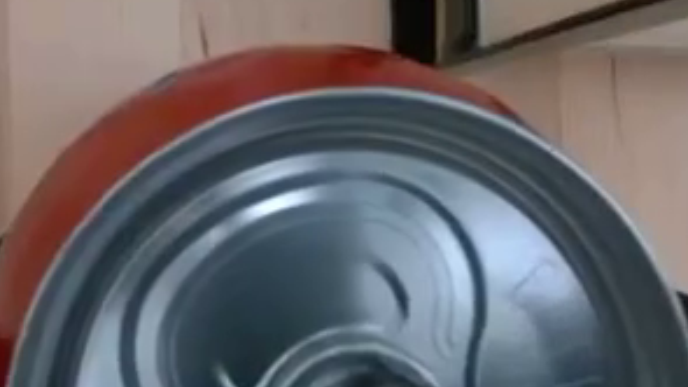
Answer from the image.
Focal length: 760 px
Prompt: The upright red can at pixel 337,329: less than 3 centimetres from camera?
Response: No

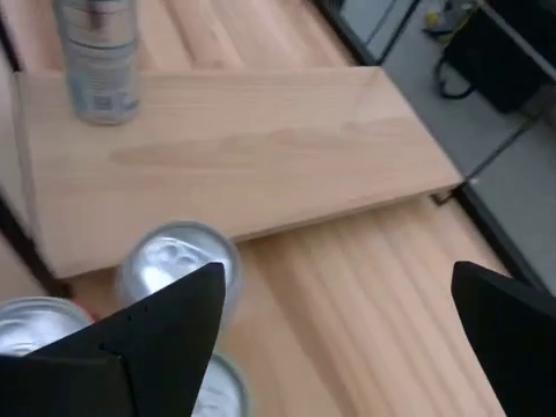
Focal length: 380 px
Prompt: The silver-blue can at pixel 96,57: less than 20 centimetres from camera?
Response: No

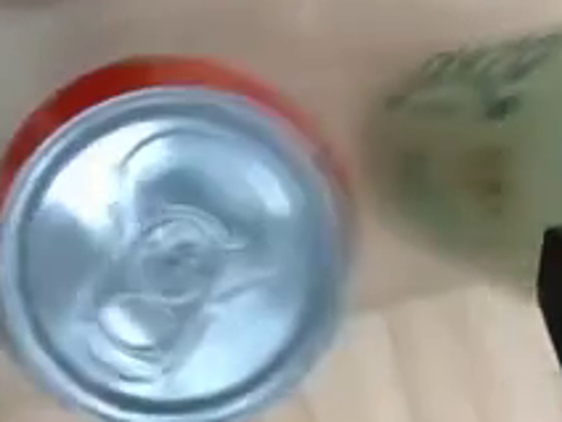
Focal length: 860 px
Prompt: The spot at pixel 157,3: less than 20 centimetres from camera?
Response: No

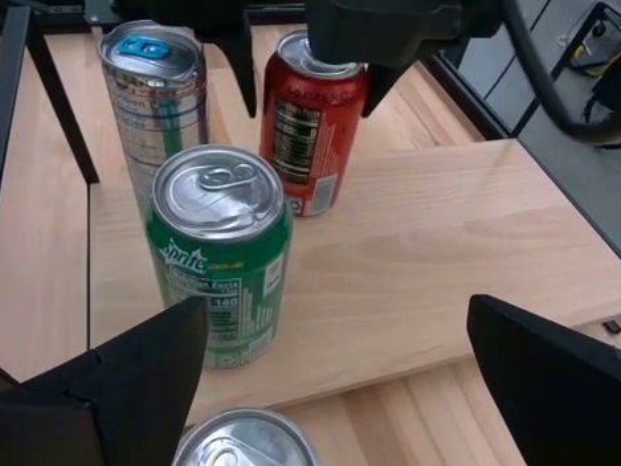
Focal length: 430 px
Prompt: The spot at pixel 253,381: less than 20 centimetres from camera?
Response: No

